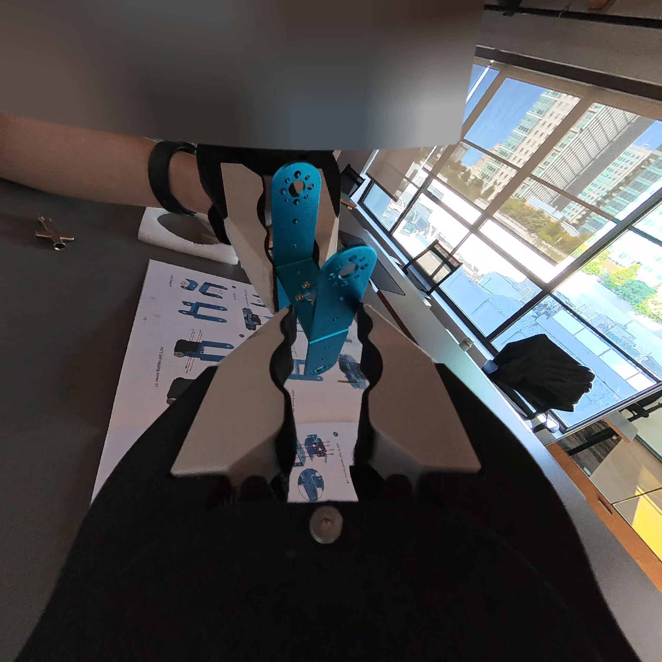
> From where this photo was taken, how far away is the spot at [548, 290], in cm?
292.3 cm, roughly.
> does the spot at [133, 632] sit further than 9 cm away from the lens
Nope.
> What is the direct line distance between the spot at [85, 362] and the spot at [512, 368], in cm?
approx 268.2 cm
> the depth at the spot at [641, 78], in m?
The spot at [641, 78] sits about 2.305 m away.
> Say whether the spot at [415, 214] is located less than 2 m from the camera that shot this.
Nope.
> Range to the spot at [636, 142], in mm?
2516 mm or so.
